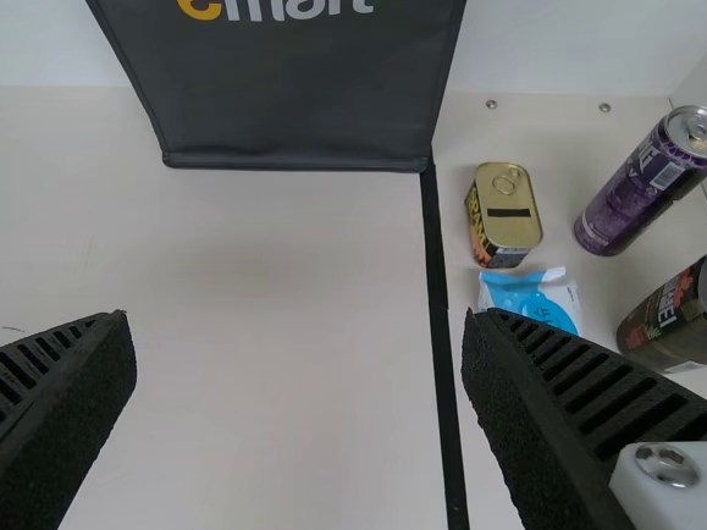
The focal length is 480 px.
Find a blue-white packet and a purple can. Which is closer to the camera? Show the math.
Blue-white packet: pixel (545, 296), depth ≈ 42.2 cm
Purple can: pixel (680, 152), depth ≈ 37.2 cm
Comparison: 37.2 < 42.2
Answer: purple can
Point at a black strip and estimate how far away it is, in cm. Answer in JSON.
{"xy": [445, 371], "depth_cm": 44.7}
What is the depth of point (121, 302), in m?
0.471
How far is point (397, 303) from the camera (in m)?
0.475
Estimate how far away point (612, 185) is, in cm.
44.2
